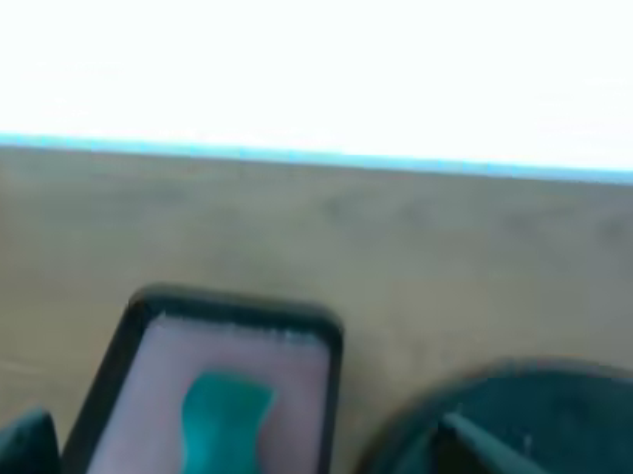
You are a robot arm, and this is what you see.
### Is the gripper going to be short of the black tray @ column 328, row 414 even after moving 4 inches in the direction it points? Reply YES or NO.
YES

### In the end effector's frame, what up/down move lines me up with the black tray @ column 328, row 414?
8.2 inches down

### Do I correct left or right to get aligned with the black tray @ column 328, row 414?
Right

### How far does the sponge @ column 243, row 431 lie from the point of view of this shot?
14.4 inches

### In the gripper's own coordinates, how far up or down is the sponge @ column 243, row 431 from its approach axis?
7.9 inches down

